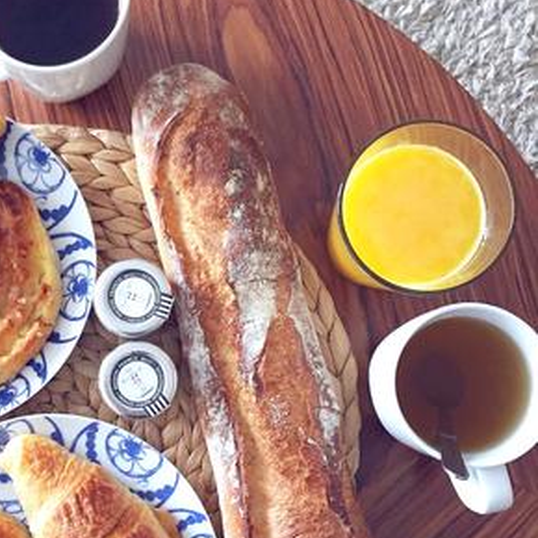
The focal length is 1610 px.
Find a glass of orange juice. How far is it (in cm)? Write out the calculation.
Location: (422, 210)
Edge pixels: (333, 260), (501, 164)
Size in the image = √((501 − 333)² + (260 − 164)²) = 193 px
Physical size ≈ 10.7 cm
Distance from the camera = focal length × physical size / size in the image = 1610 × 10.7 / 193 = 89.3 cm
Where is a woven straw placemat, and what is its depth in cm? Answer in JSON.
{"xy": [65, 394], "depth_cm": 90.9}
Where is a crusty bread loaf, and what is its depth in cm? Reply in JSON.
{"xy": [262, 394], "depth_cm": 85.8}
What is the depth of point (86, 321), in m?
0.89
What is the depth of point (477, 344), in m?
0.87
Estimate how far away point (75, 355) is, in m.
0.91
